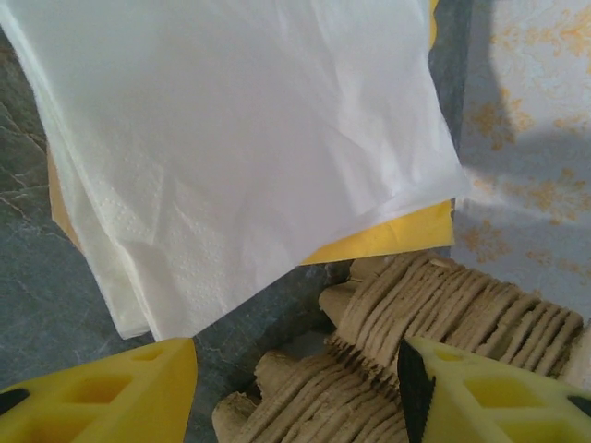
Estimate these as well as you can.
The spot at pixel (x=223, y=227) is how far from the camera? A rough figure will do.
12 cm

Point to the white napkins, then give the depth in centimeters. (Use "null" if it's out of view.)
(x=231, y=138), 12 cm

